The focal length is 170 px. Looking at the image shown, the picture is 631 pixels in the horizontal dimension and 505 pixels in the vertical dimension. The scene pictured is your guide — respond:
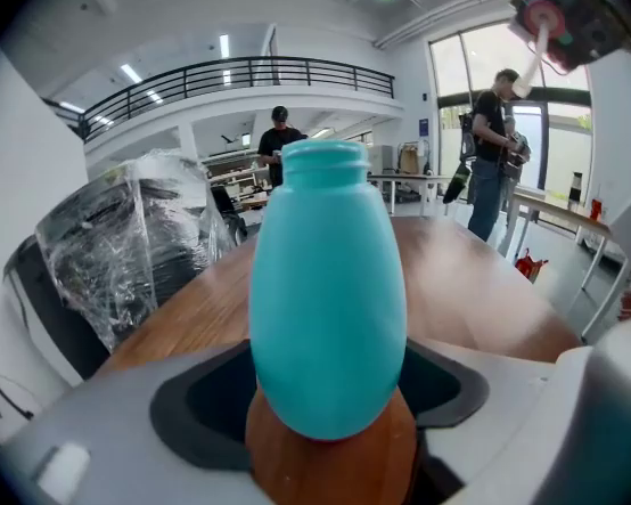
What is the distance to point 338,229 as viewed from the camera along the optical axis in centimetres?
5.0

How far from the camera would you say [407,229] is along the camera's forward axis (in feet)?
1.23

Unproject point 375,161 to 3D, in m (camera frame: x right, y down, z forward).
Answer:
(1.635, -2.557, 4.316)

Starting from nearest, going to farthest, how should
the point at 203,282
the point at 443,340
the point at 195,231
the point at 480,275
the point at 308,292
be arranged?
the point at 308,292 → the point at 443,340 → the point at 480,275 → the point at 203,282 → the point at 195,231

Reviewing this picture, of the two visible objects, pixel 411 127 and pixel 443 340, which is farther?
pixel 411 127

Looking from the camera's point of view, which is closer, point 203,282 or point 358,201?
point 358,201

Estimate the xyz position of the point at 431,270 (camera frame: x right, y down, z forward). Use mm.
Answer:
(169, 27, 221)

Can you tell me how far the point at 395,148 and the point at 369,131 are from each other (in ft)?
3.55

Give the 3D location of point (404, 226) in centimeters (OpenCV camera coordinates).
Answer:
(22.4, -6.7, 39.7)

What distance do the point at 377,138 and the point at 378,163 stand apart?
0.91m

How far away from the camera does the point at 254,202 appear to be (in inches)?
53.69

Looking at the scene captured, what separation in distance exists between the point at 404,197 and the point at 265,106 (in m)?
3.42

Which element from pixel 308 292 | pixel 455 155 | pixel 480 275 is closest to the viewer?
pixel 308 292

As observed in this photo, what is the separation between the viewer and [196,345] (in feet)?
0.53

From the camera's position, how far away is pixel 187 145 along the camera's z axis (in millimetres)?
2442

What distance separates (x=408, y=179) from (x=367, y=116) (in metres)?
3.35

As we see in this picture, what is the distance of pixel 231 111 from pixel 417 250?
3812 millimetres

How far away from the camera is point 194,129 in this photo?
2624 mm

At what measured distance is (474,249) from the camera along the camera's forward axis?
0.813 ft

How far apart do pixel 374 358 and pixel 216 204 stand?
4.998 ft

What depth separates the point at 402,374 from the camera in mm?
61

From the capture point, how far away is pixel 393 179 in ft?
6.33

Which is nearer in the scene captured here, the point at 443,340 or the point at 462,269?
the point at 443,340
